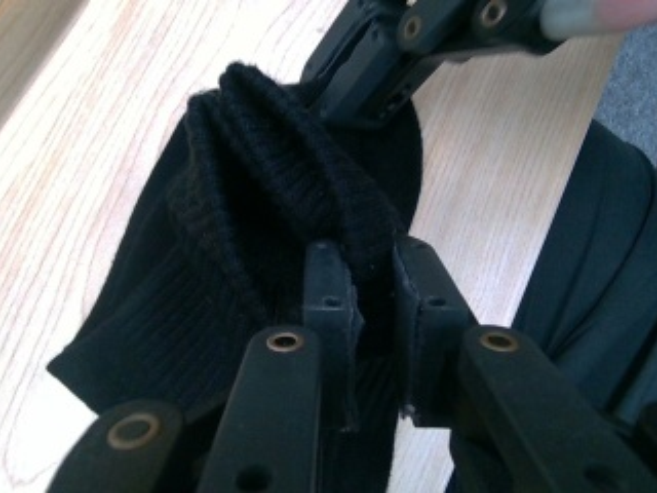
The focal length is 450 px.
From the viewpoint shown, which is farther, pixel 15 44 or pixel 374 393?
pixel 15 44

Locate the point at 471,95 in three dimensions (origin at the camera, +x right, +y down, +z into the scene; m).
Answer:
(0.055, -0.058, 0.171)

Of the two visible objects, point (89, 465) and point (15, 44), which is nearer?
point (89, 465)

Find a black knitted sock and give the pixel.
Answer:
[276, 206]

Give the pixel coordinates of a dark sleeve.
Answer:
(643, 268)

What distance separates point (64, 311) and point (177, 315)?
66mm

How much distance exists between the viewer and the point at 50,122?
6.00 inches

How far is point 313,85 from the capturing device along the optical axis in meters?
0.135

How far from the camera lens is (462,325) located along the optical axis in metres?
0.074

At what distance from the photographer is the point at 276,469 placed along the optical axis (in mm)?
48

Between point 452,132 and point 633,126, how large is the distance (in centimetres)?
90.3

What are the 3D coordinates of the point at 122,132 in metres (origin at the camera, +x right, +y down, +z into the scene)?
(-0.073, -0.040, 0.155)

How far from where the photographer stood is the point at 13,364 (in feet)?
0.460

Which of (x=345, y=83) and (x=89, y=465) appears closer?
(x=89, y=465)

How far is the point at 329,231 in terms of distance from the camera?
0.332ft

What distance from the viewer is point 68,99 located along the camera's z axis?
0.506ft

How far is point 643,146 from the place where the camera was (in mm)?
860

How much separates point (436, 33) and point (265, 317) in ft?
0.251

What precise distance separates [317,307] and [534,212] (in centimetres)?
12.2
